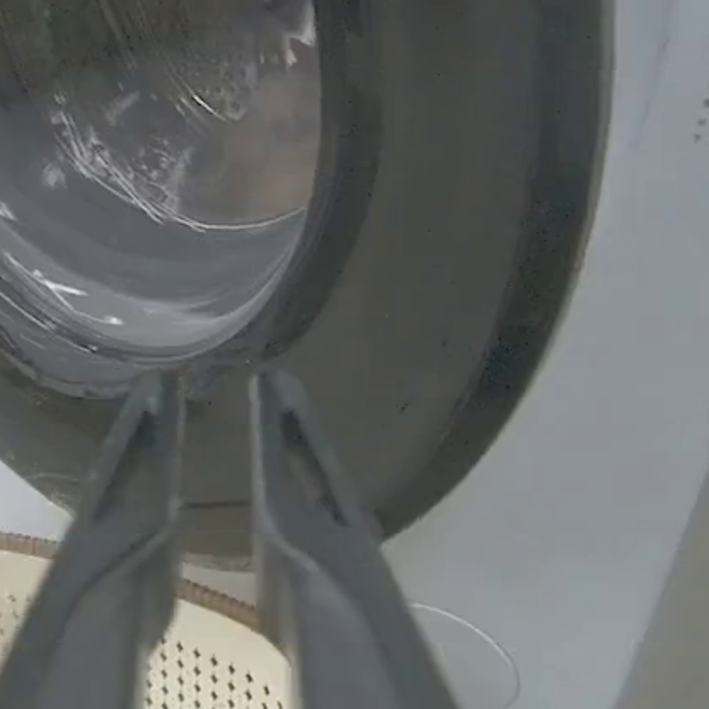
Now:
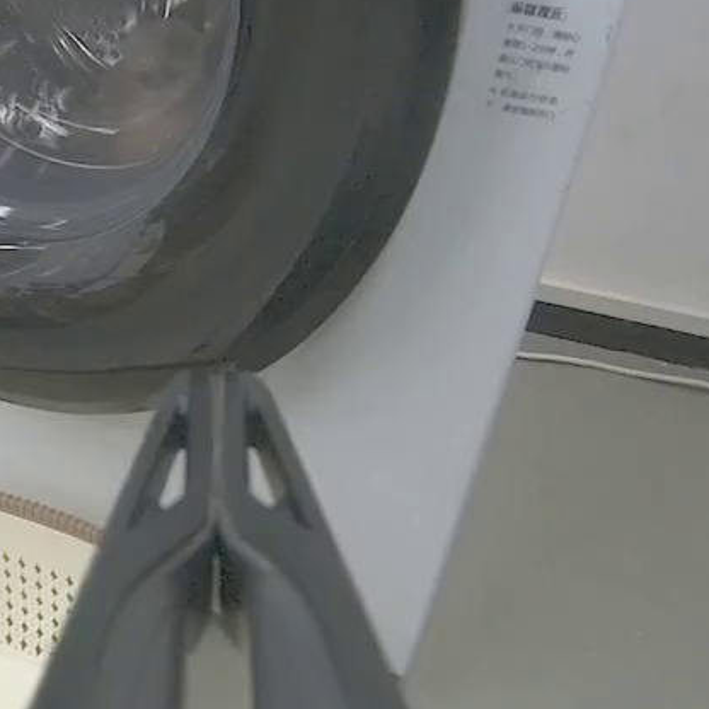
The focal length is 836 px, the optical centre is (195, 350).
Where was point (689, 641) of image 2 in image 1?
out of view
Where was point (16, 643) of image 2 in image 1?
out of view
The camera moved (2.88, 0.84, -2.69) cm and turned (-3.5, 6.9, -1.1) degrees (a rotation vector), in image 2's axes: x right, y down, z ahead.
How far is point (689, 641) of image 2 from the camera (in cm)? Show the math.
Same point in image 1: out of view, so can't triangulate
Depth by eye ~ 67.3 cm
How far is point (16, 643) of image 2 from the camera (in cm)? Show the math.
Same point in image 1: out of view, so can't triangulate
Depth by eye ~ 62.6 cm
